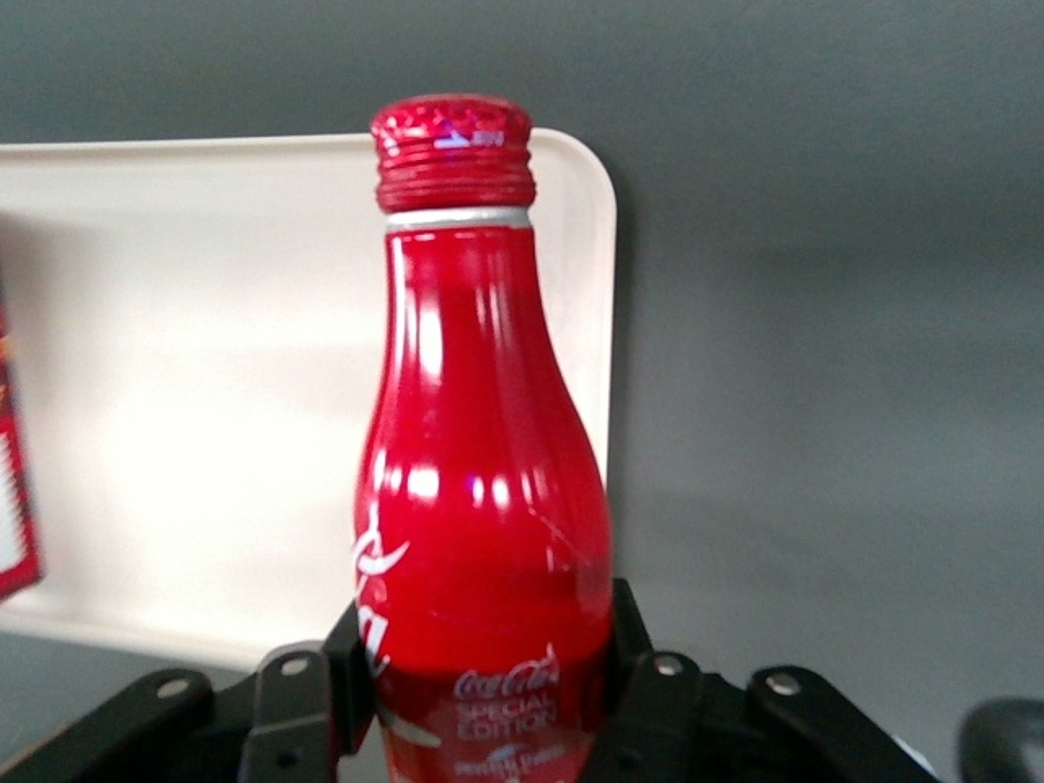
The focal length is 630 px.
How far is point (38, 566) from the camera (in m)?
0.348
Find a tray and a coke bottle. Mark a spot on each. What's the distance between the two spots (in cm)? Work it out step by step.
Tray: pixel (193, 284), depth ≈ 30.8 cm
Coke bottle: pixel (483, 550), depth ≈ 10.9 cm
Offset in the image plane ≈ 17.7 cm
Depth offset = 30.8 - 10.9 = 19.9 cm
Total distance = sqrt(offset in the image plane^2 + depth offset^2) = sqrt(17.7^2 + 19.9^2) = 26.6 cm
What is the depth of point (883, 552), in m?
0.262
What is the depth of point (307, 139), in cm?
28.3
